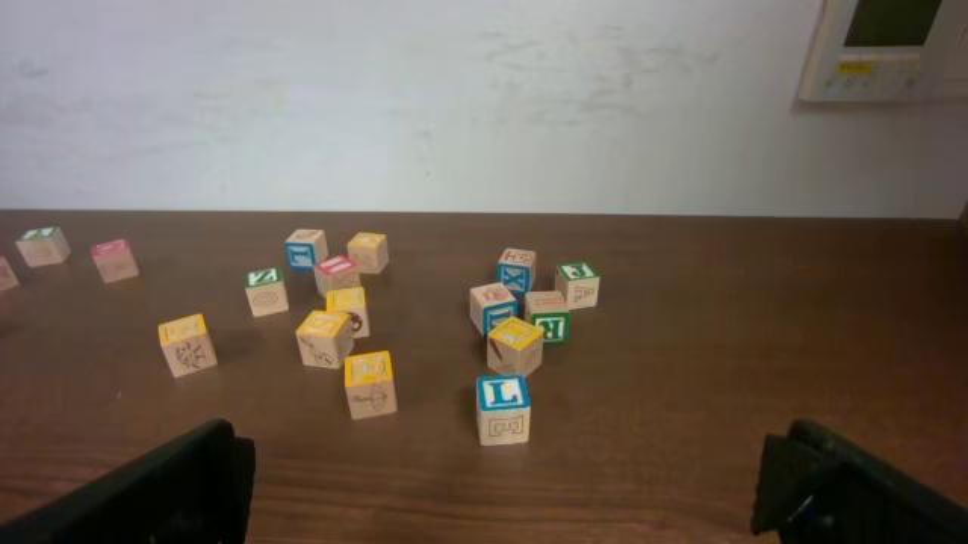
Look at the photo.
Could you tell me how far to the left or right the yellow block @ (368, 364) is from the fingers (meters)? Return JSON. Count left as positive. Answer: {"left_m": 0.077}
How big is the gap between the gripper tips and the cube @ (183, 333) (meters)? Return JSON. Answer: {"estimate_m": 0.354}
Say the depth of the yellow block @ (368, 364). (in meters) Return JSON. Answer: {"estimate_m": 0.332}
